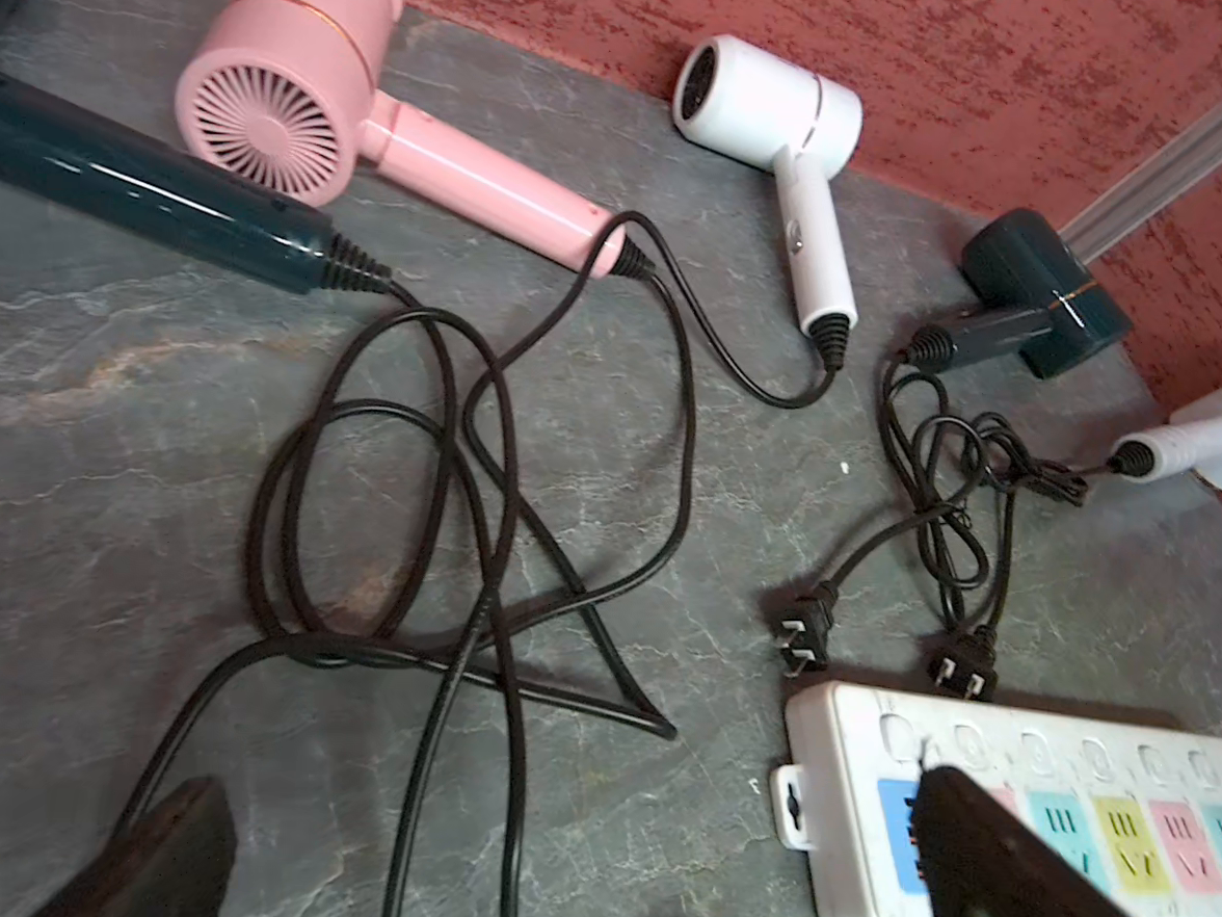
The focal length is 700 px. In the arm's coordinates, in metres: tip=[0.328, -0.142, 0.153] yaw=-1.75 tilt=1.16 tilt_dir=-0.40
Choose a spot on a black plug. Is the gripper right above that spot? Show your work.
Black plug: pixel (803, 646)
Where the gripper would land: (350, 893)
Offset right in the picture ≈ 0.171 m
Offset up in the picture ≈ 0.086 m
Picture right, in the arm's axes = (cos(yaw), sin(yaw)) = (cos(-1.75), sin(-1.75)) = (-0.178, -0.984)
Picture up, in the arm's axes = (-sin(yaw), cos(yaw)) = (0.984, -0.178)
Move = offset right × picture right + offset up × picture up = 0.171 × (-0.178, -0.984) + 0.086 × (0.984, -0.178) = (0.054, -0.184) m
Goal = tip + move = (0.328, -0.142) + (0.054, -0.184) = (0.382, -0.326) m
Distance to move = √(0.054² + (-0.184)²) = 0.192 m
Lined up (within 0.02 m)? 0.192 ≥ 0.02, so no
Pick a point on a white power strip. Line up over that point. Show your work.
White power strip: pixel (1157, 811)
Where the gripper would land: (350, 893)
Offset right in the picture ≈ 0.352 m
Offset up in the picture ≈ 0.036 m
Picture right, in the arm's axes = (cos(yaw), sin(yaw)) = (cos(-1.75), sin(-1.75)) = (-0.178, -0.984)
Picture up, in the arm's axes = (-sin(yaw), cos(yaw)) = (0.984, -0.178)
Move = offset right × picture right + offset up × picture up = 0.352 × (-0.178, -0.984) + 0.036 × (0.984, -0.178) = (-0.027, -0.353) m
Goal = tip + move = (0.328, -0.142) + (-0.027, -0.353) = (0.301, -0.495) m
Distance to move = √((-0.027)² + (-0.353)²) = 0.354 m
Already lined up (within 0.02 m)? 0.354 ≥ 0.02, so no
